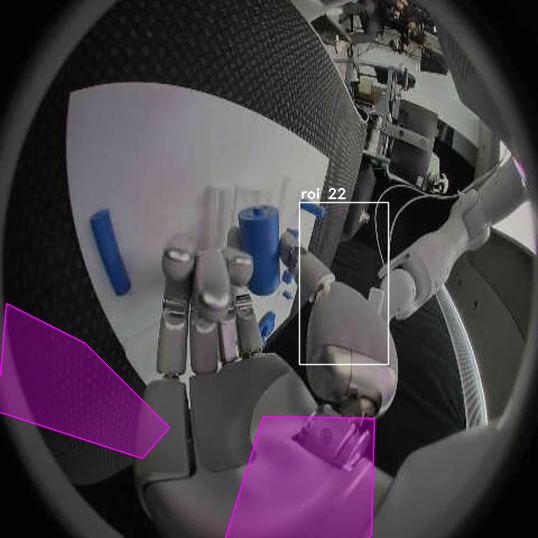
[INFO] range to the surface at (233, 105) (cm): 10
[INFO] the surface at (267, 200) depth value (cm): 19
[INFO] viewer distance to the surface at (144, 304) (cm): 11
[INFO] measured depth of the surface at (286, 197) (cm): 21
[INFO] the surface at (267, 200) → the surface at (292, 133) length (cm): 8
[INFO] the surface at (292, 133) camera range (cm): 17
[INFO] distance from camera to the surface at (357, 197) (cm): 115
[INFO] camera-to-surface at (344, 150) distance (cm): 34
